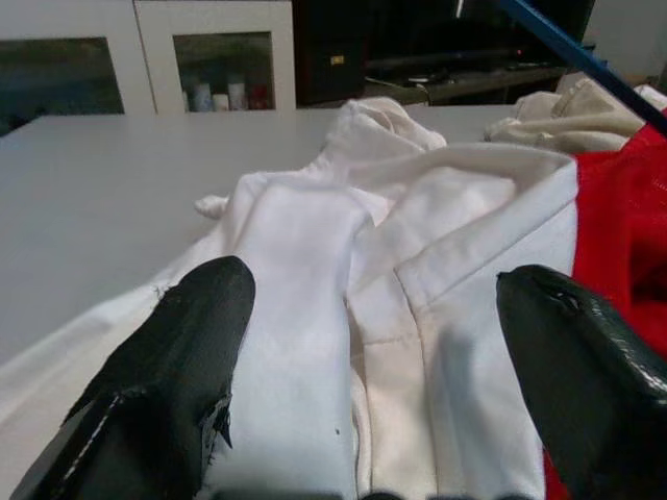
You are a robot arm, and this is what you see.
How far away from the viewer does the spot at pixel [271, 33] sit?
101.8cm.
Given 8cm, is the spot at pixel [269, 357] nearer the camera than that? Write 1 for yes and 0 for no.
0
What's the camera depth reading for the spot at pixel [406, 179]?
25.9cm.
Guess how far the spot at pixel [593, 113] is from the lens.
52.7cm.
Do you think the spot at pixel [273, 396] or the spot at pixel [521, 124] is closer to the camera?
The spot at pixel [273, 396].
Is the spot at pixel [97, 309] out past 30cm from the camera? Write 1 for yes and 0 for no.
0
